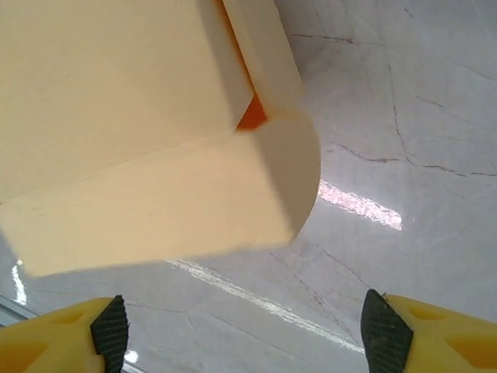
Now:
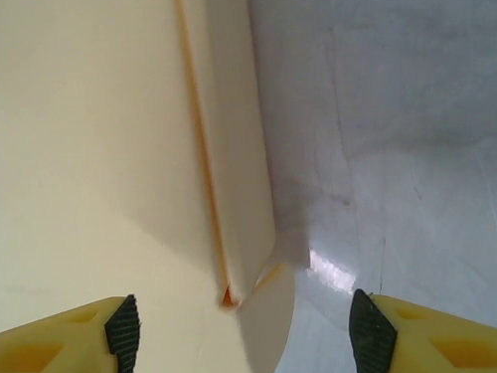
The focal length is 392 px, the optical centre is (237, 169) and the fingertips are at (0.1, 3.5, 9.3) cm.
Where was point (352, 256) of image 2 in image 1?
[364, 90]
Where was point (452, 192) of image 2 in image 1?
[438, 1]
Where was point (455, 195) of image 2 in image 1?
[441, 4]
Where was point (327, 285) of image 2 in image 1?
[349, 124]
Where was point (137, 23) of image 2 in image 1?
out of view
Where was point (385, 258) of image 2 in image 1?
[392, 82]
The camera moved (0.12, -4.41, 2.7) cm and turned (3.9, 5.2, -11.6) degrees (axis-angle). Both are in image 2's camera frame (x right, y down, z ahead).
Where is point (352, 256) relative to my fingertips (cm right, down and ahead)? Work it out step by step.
Match in image 1: (364, 90)
Lens distortion: small
With the camera's turn undone = (364, 90) rotated by (-3.9, -5.2, 11.6) degrees = (335, 142)
Parallax in y = 142 - 256 = -114 px
Pixels from centre = 142 - 169 = -27 px
Depth = (focal length * move down - pixels from centre * move ahead) / parallax = (392 * (-4.41) - (-27) * 2.7) / (-114) = (-1728.72 - (-72.9)) / (-114) = -1655.82 / (-114) = 14.5 cm
Right of the camera = (x - centre x) * depth / focal length = (352 - 237) * 14.5 / 392 = 4.3 cm
Down from the camera = (y - centre y) * depth / focal length = (256 - 169) * 14.5 / 392 = 3.2 cm
From the fingertips = (right, down, depth) - fingertips = (4.3, 3.2, 14.5) - (0.1, 3.5, 9.3) = (4.2, -0.3, 5.2) cm
Between the fingers? no
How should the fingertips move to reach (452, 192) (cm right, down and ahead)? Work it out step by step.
Match in image 1: (438, 1)
Lens distortion: small
With the camera's turn undone = (438, 1) rotated by (-3.9, -5.2, 11.6) degrees = (416, 75)
Parallax in y = 75 - 192 = -117 px
Pixels from centre = 75 - 169 = -94 px
Depth = (focal length * move down - pixels from centre * move ahead) / parallax = (392 * (-4.41) - (-94) * 2.7) / (-117) = (-1728.72 - (-253.8)) / (-117) = -1474.92 / (-117) = 12.6 cm
Right of the camera = (x - centre x) * depth / focal length = (452 - 237) * 12.6 / 392 = 6.9 cm
Down from the camera = (y - centre y) * depth / focal length = (192 - 169) * 12.6 / 392 = 0.7 cm
From the fingertips = (right, down, depth) - fingertips = (6.9, 0.7, 12.6) - (0.1, 3.5, 9.3) = (6.8, -2.8, 3.3) cm
Between the fingers? no
